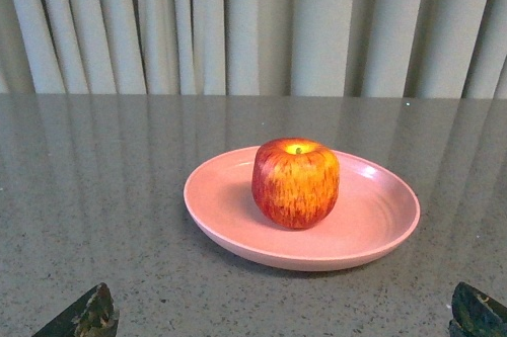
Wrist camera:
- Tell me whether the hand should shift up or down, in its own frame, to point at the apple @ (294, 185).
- down
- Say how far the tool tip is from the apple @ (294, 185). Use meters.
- 0.202 m
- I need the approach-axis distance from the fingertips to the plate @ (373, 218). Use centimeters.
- 21.7 cm
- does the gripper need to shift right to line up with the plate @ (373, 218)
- yes
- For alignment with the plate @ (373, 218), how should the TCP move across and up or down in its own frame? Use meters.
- right 0.107 m, down 0.114 m
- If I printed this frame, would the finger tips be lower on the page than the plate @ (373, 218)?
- yes
